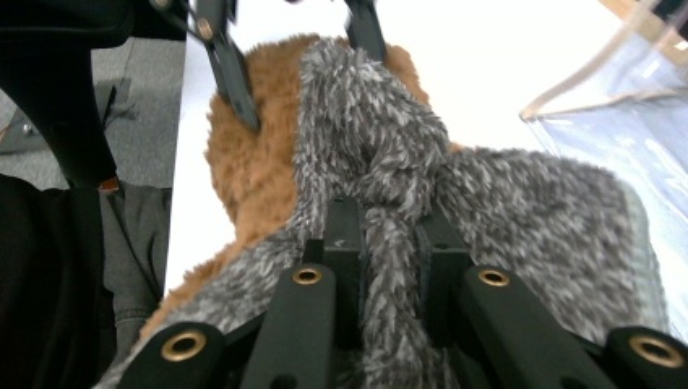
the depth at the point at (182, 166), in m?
The point at (182, 166) lies at roughly 0.28 m from the camera.

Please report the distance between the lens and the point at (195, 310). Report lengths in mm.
From where the picture was taken, the point at (195, 310) is about 84 mm away.

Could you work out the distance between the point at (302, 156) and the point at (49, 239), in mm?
The 3D distance between the point at (302, 156) and the point at (49, 239) comes to 308 mm.

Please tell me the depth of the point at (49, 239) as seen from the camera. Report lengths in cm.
The range from the camera to the point at (49, 239) is 30 cm.

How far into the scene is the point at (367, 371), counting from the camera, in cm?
The point at (367, 371) has a depth from the camera of 7 cm.

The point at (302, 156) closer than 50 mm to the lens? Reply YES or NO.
NO

